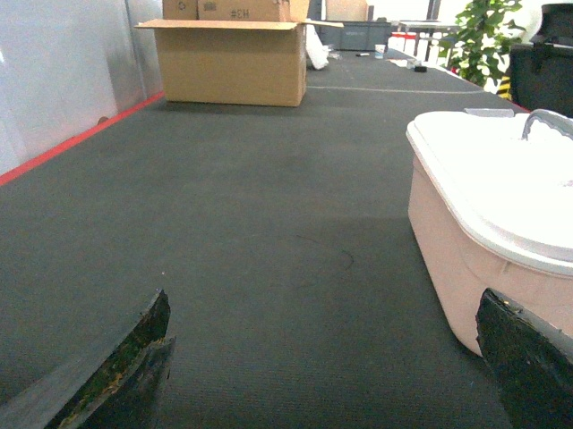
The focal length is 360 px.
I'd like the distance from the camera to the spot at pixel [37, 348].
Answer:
0.356 metres
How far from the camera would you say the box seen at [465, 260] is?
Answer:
0.314 metres
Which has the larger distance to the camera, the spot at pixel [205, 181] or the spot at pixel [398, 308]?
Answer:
the spot at pixel [205, 181]
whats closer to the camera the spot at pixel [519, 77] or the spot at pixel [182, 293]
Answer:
the spot at pixel [182, 293]
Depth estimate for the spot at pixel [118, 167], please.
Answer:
0.746 metres
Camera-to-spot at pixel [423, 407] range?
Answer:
0.311 metres
